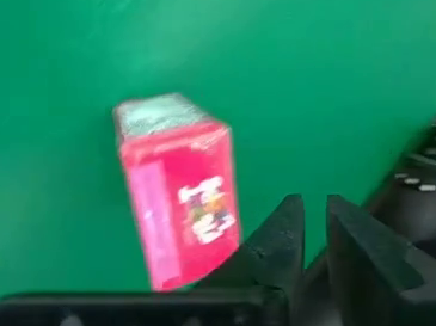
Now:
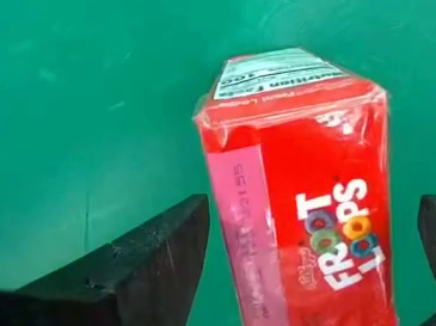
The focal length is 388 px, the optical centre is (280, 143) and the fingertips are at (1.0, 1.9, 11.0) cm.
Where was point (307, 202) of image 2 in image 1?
[187, 192]
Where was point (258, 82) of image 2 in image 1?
[153, 125]
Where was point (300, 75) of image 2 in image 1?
[178, 121]
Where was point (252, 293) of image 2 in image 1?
[159, 247]
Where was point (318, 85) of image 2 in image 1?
[189, 126]
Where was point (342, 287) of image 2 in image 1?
[209, 241]
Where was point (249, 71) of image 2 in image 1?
[144, 117]
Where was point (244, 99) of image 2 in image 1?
[149, 136]
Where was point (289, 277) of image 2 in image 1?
[178, 238]
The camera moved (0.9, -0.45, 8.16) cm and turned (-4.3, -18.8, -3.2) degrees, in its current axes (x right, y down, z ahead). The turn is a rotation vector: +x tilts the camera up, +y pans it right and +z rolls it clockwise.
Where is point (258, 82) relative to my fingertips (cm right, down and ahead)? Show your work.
Same point in image 1: (153, 125)
Lens distortion: small
With the camera's turn undone = (153, 125) rotated by (4.3, 18.8, 3.2) degrees = (286, 94)
Disparity in x = 286 - 258 = 28 px
Pixels from centre = 286 - 280 = 6 px
Depth = (focal length * move right - pixels from centre * move ahead) / disparity = (388 * 0.9 - 6 * 8.16) / 28 = (349.2 - 48.96) / 28 = 300.24 / 28 = 10.7 cm
Right of the camera = (x - centre x) * depth / focal length = (258 - 280) * 10.7 / 388 = -0.6 cm
Down from the camera = (y - centre y) * depth / focal length = (82 - 143) * 10.7 / 388 = -1.7 cm
From the fingertips = (right, down, depth) - fingertips = (-0.6, -1.7, 10.7) - (1.0, 1.9, 11.0) = (-1.6, -3.6, -0.3) cm
Between the fingers? no
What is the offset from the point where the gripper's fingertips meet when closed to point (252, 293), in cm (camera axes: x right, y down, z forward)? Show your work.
Same point in image 1: (159, 247)
Lens distortion: small
With the camera's turn undone = (159, 247) rotated by (4.3, 18.8, 3.2) degrees = (286, 209)
Disparity in y = 209 - 293 = -84 px
Pixels from centre = 209 - 143 = 66 px
Depth = (focal length * move down - pixels from centre * move ahead) / disparity = (388 * (-0.45) - 66 * 8.16) / (-84) = (-174.6 - 538.56) / (-84) = -713.16 / (-84) = 8.5 cm
Right of the camera = (x - centre x) * depth / focal length = (252 - 280) * 8.5 / 388 = -0.6 cm
Down from the camera = (y - centre y) * depth / focal length = (293 - 143) * 8.5 / 388 = 3.3 cm
From the fingertips = (right, down, depth) - fingertips = (-0.6, 3.3, 8.5) - (1.0, 1.9, 11.0) = (-1.6, 1.4, -2.5) cm
Between the fingers? maybe
